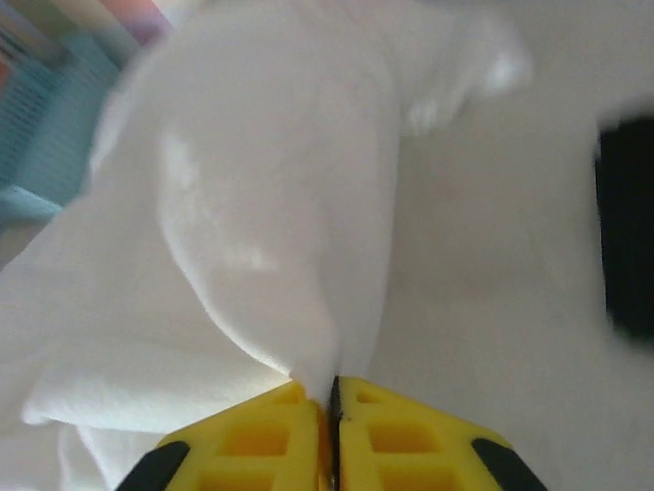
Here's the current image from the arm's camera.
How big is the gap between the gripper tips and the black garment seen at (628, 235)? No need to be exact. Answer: roughly 25 centimeters
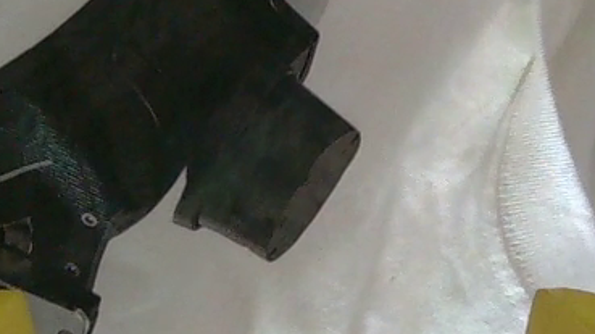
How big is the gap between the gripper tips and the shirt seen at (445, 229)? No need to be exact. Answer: roughly 12 centimeters
